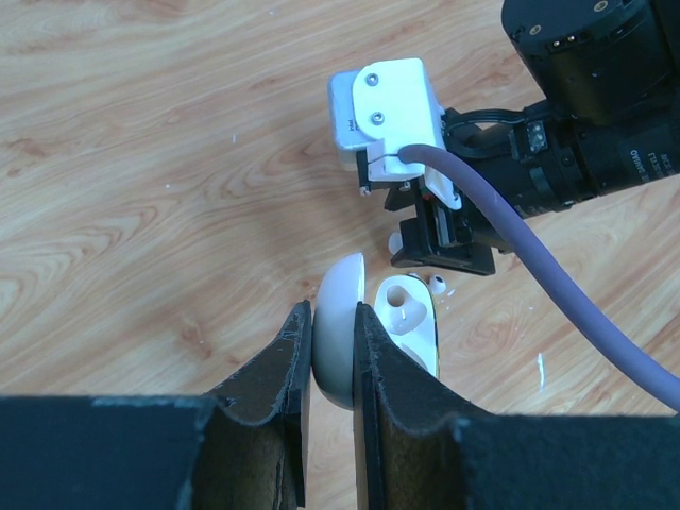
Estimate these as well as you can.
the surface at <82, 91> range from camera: 34.4cm
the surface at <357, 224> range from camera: 38.1cm
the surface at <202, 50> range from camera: 37.7cm
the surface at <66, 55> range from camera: 34.7cm
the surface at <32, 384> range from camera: 29.7cm
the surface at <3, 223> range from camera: 31.2cm
